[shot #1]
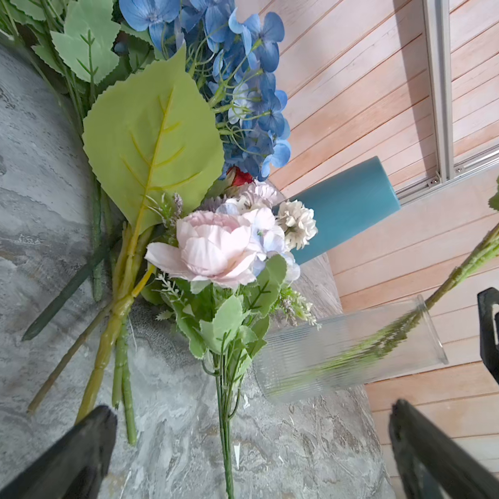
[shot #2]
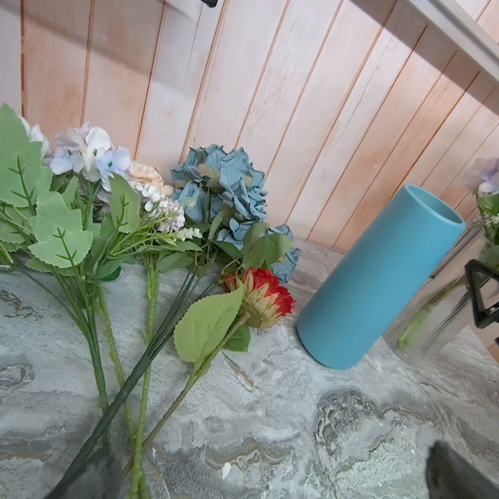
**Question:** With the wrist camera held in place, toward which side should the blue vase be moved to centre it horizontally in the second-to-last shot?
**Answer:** Left.

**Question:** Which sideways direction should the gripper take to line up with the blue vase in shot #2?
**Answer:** Right.

